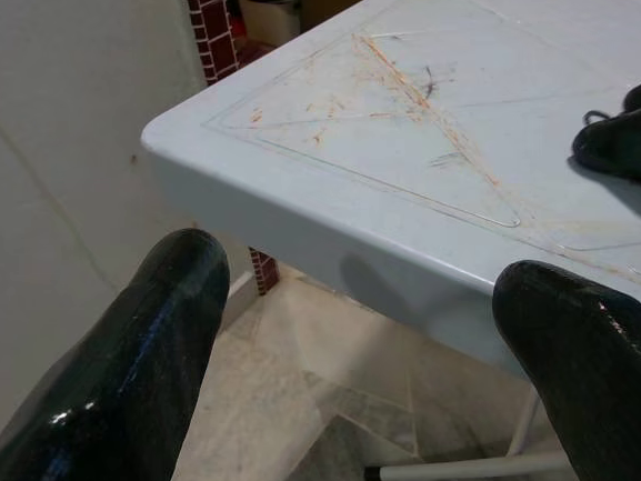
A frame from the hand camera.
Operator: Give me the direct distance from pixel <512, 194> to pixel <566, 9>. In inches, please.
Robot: 10.3 inches
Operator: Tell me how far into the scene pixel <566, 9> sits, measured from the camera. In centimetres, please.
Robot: 35.7 centimetres
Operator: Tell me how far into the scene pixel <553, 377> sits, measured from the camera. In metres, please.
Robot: 0.081 metres
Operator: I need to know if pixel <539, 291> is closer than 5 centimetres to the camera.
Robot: No
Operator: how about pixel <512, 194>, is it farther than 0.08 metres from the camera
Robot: Yes
